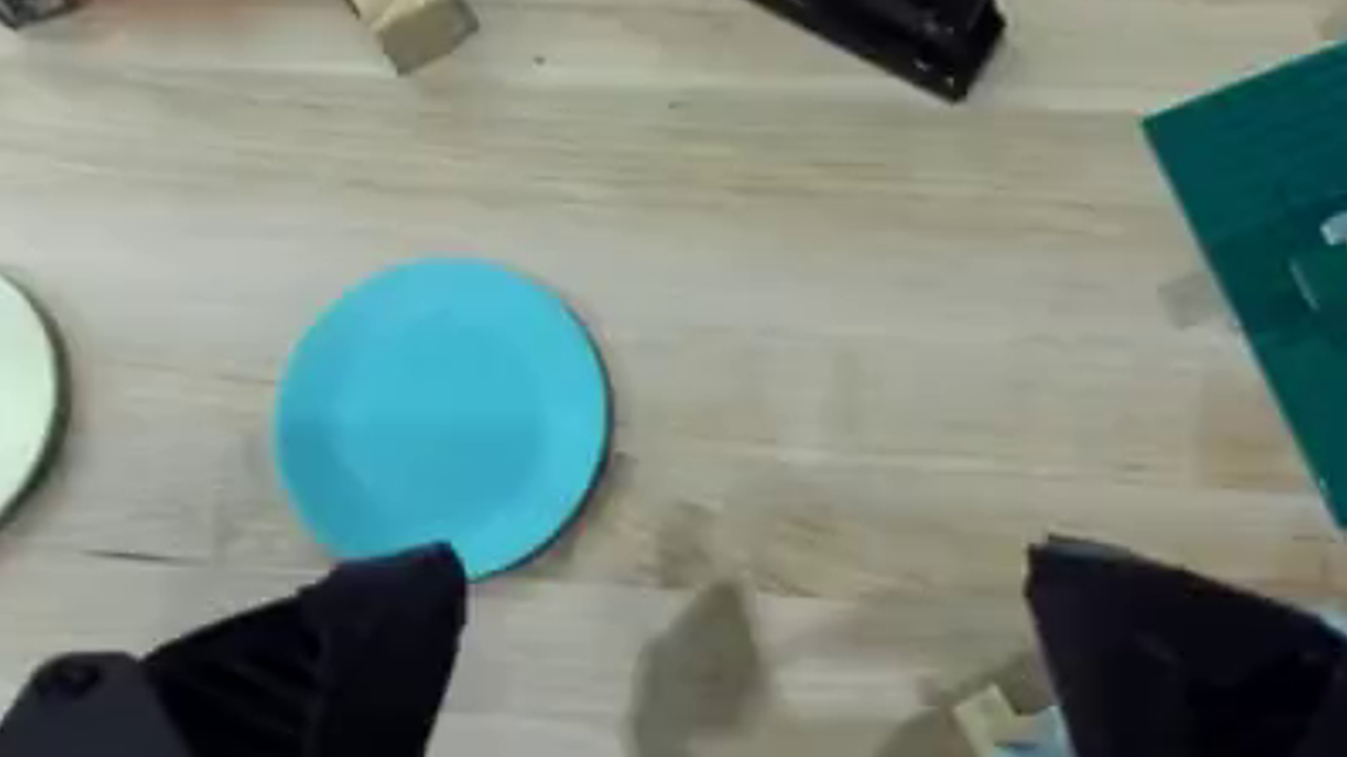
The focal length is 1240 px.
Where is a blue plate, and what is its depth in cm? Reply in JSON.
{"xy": [446, 385], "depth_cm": 43.2}
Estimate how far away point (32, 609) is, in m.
0.426
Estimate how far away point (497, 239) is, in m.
0.446
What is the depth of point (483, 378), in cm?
43.1
